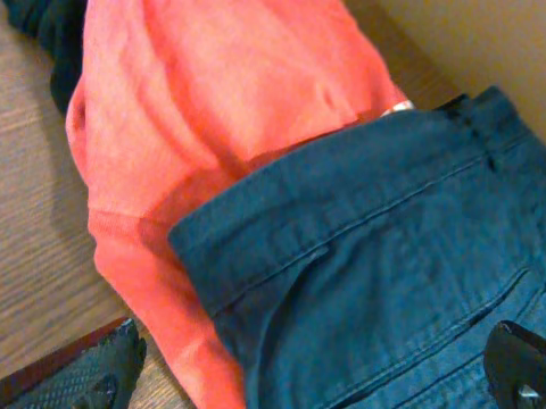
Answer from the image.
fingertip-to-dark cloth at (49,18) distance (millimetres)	209
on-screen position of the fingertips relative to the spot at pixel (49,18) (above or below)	below
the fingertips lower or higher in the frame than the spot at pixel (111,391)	higher
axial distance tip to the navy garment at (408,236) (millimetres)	65
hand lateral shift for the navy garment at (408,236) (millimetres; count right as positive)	40
